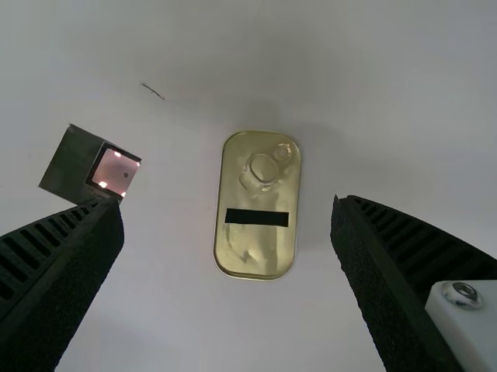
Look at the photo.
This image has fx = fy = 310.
1. width of the tin (cm)?
6.8 cm
2. From end to end, how long is the tin (cm)?
Maybe 12.7 cm.
3. I'm wondering how far the tin located at column 258, row 245 is from the scanner located at column 113, row 170. Report lengths in cm.
About 14.1 cm, straight-line.
